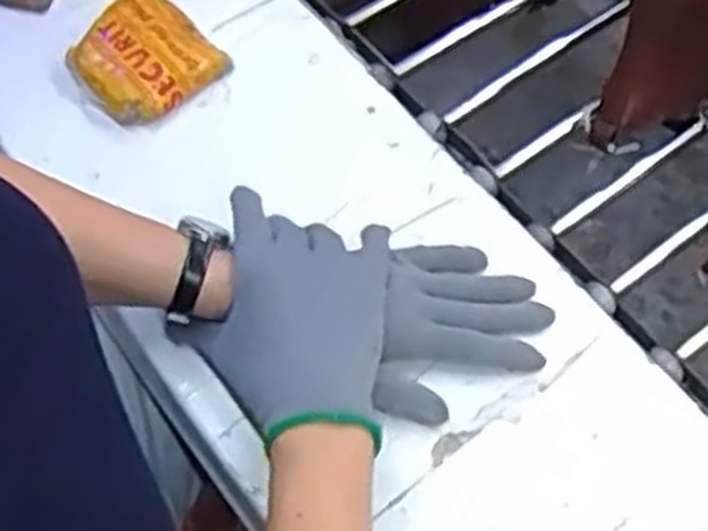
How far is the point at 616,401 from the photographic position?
22.73 inches

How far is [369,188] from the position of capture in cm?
67.7

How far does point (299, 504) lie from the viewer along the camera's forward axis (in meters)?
0.458

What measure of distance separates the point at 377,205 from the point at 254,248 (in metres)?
0.128

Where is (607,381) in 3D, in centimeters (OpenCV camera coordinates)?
(14.5, 6.6, 58.6)

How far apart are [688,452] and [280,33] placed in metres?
0.389

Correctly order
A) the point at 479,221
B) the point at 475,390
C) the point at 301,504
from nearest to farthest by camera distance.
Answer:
the point at 301,504 < the point at 475,390 < the point at 479,221

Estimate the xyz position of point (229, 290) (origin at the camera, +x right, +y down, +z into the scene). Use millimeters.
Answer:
(-67, 14, 559)

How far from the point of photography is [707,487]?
1.816 ft

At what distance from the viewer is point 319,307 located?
0.545 meters

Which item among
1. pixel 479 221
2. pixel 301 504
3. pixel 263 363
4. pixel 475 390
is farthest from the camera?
pixel 479 221

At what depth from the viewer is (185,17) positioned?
0.727 meters

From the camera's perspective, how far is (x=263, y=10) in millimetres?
731

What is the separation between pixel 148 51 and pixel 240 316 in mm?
234

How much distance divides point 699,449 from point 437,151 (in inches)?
9.75

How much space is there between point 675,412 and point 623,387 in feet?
0.103

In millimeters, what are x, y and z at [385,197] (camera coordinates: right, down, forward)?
(21, -44, 671)

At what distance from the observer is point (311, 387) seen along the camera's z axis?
20.07 inches

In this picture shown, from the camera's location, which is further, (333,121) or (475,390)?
(333,121)

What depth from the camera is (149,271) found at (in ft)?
1.794

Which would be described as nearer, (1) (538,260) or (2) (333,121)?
(1) (538,260)

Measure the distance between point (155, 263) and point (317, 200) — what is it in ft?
0.572
